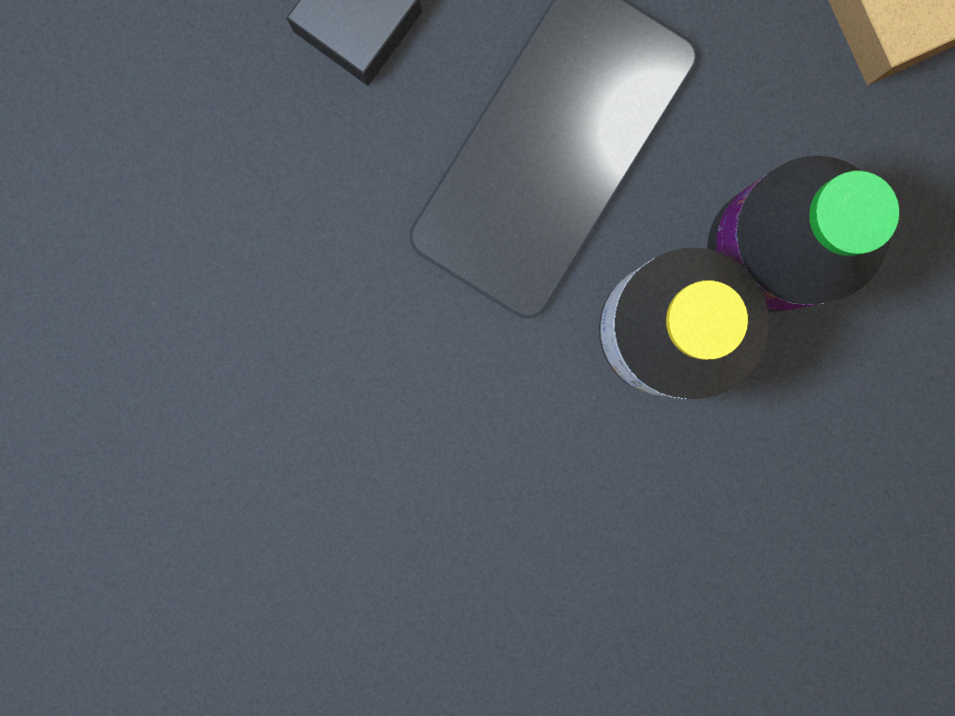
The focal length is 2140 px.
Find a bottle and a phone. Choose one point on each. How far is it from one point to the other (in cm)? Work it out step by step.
Bottle: pixel (809, 230), depth ≈ 80.4 cm
Phone: pixel (553, 150), depth ≈ 100.2 cm
Gap across the image ≈ 10.2 cm
Depth gap = 100.2 − 80.4 = 19.8 cm
Straight-line distance = √(gap across the image² + depth gap²) = √(10.2² + 19.8²) = 22.3 cm
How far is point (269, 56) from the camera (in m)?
1.010
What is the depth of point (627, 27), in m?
1.002
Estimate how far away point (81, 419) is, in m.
1.009
